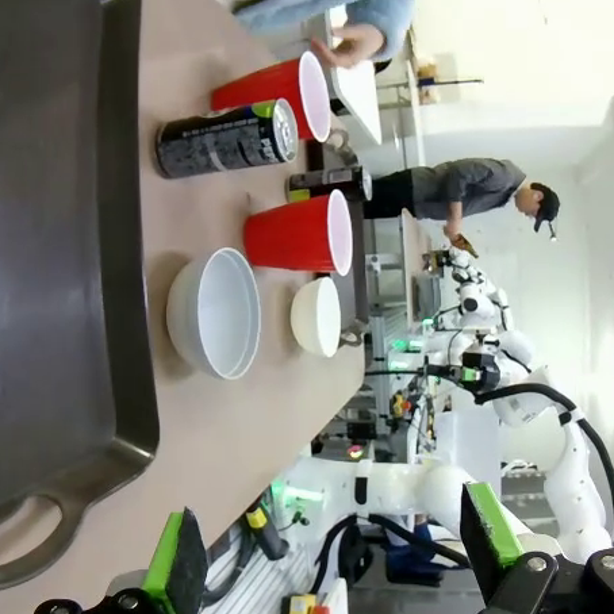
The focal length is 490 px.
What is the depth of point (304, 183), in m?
0.65
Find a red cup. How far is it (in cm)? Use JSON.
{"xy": [306, 235], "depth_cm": 48.3}
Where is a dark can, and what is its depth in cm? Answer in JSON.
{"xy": [249, 135], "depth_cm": 35.4}
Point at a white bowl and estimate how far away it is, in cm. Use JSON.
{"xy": [213, 303], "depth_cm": 43.9}
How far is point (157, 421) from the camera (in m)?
0.33
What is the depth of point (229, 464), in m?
0.47
